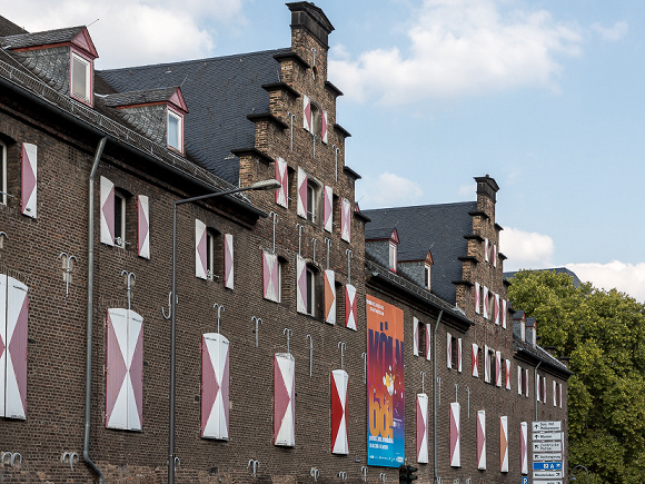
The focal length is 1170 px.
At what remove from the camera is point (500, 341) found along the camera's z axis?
53263 millimetres

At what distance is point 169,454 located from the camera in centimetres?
2189

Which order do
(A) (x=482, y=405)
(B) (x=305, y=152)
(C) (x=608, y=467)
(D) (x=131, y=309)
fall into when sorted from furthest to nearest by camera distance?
(C) (x=608, y=467) > (A) (x=482, y=405) > (B) (x=305, y=152) > (D) (x=131, y=309)

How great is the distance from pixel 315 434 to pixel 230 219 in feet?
24.2

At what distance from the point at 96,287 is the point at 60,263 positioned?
1.26m

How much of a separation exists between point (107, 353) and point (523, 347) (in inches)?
1499

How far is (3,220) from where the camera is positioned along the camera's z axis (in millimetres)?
19201

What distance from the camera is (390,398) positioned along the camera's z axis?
38.1m

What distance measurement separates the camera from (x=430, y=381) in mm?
42660

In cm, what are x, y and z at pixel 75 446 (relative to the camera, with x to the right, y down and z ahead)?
(-443, 366, 2083)

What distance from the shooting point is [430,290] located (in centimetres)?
4598

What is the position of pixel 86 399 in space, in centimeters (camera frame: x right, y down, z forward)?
(-429, 287, 2114)

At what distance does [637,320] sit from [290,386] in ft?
133

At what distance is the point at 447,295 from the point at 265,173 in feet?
65.8

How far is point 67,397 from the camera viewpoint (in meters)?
20.7

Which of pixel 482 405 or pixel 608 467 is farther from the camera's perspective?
pixel 608 467

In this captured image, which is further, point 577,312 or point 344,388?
point 577,312

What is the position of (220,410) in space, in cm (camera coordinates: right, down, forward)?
(-230, 380, 2635)

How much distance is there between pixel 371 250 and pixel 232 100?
1025 cm

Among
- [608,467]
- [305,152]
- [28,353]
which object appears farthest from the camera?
[608,467]

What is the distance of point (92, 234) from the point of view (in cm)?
2168

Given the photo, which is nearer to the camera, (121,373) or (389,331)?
(121,373)

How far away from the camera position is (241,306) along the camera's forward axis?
91.5ft
